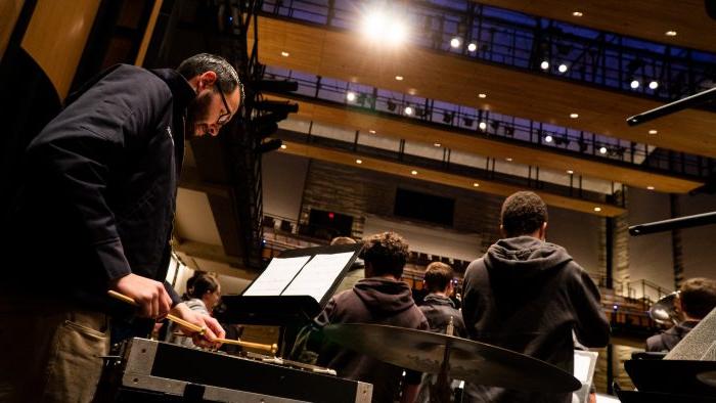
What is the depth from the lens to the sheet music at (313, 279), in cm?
214.1
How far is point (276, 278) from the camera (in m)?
2.35
